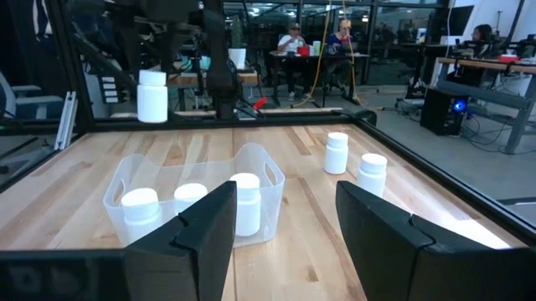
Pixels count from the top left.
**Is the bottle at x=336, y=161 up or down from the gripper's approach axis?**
down

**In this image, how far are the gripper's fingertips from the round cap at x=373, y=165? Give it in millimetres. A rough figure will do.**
318

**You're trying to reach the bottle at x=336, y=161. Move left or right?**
right

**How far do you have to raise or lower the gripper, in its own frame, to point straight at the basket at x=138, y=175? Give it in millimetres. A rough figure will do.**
down 121

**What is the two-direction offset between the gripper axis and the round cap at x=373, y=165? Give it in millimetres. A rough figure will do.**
right 144 and down 103

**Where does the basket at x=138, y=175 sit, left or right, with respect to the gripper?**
left

